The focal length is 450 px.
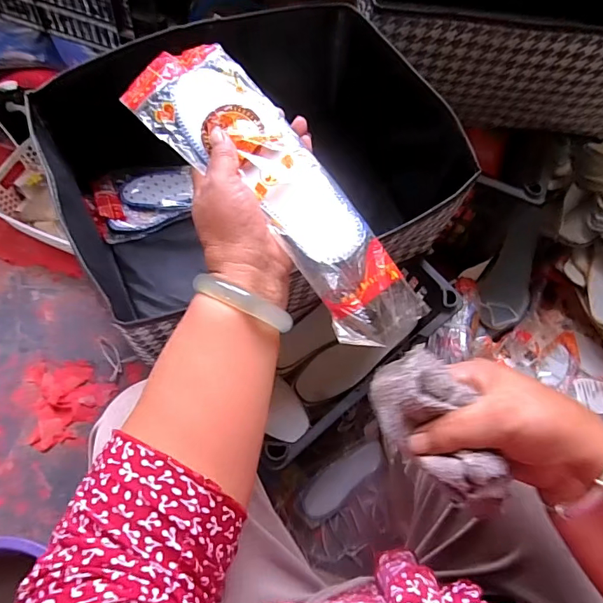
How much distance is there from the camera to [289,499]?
28.96 inches

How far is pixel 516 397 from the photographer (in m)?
0.260

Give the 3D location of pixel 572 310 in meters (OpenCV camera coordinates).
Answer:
(0.527, 0.018, 0.866)

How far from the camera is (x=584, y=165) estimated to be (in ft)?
2.682

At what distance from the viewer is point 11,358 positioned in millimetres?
827

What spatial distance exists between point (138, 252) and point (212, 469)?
0.419 m

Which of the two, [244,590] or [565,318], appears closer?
[244,590]

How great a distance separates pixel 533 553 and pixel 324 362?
1.259ft

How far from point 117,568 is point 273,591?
0.577ft

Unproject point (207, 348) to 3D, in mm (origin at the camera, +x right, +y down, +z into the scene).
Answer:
(-60, 30, 281)

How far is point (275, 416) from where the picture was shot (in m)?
0.580

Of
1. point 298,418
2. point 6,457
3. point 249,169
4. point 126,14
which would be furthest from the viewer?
point 6,457

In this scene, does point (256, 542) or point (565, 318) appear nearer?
point (256, 542)

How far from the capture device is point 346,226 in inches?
12.92

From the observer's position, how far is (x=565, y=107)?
2.242 ft

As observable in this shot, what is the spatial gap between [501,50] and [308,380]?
527 millimetres

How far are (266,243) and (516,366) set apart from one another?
69.1 cm

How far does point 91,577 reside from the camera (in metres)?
0.231

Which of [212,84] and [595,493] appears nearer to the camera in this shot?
[595,493]

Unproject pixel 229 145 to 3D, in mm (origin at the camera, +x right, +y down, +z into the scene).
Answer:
(-53, -115, 331)

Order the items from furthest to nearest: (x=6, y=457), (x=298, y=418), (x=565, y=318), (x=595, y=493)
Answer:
(x=565, y=318)
(x=6, y=457)
(x=298, y=418)
(x=595, y=493)

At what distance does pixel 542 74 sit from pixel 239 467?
66.4 centimetres

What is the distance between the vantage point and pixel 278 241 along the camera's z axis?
1.054ft
